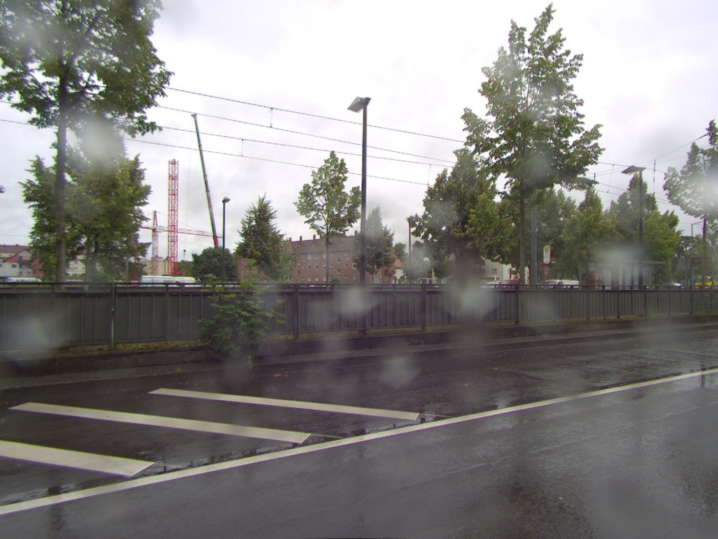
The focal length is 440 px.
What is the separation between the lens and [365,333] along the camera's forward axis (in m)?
8.49

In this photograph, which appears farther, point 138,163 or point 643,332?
point 138,163

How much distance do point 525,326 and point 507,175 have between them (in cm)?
354

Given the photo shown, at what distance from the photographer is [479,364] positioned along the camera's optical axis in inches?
392

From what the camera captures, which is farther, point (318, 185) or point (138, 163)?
point (138, 163)

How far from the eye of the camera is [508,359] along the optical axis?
10.5 m

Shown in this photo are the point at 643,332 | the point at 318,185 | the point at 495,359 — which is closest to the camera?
the point at 495,359

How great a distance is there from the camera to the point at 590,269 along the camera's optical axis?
32465 mm

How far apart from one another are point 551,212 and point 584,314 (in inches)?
1361

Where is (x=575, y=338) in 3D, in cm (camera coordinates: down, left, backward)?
(163, -530, -1082)

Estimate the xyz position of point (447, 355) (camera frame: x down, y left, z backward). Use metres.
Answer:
(1.62, -1.73, -8.62)

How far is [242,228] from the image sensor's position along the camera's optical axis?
103 ft

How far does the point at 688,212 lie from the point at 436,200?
77.9 ft

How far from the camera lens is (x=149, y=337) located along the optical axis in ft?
21.6

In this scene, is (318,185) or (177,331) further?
(318,185)

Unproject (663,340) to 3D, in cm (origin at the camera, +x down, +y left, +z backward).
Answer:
(216, -962, -1398)

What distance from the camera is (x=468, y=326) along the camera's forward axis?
9.91 meters

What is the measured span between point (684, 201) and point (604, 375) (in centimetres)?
899

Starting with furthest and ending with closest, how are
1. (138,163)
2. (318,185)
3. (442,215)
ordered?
1. (442,215)
2. (138,163)
3. (318,185)

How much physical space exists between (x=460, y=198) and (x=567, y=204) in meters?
12.2

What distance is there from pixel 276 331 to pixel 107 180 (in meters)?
12.5

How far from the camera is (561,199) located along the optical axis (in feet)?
149

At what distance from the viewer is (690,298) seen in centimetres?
1515
